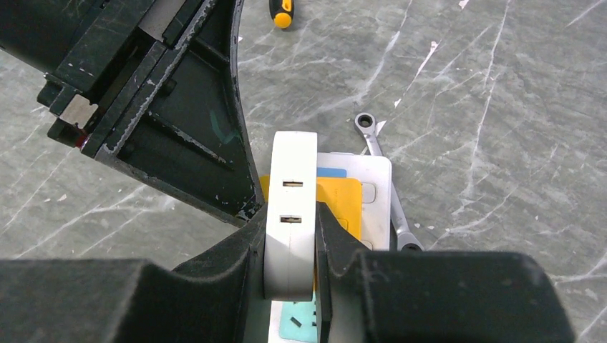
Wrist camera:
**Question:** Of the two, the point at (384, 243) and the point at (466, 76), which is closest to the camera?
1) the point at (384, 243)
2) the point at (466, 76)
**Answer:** 1)

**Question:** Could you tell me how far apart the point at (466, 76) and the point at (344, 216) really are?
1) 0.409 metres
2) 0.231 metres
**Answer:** 2)

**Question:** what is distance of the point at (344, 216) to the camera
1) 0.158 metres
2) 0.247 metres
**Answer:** 1)

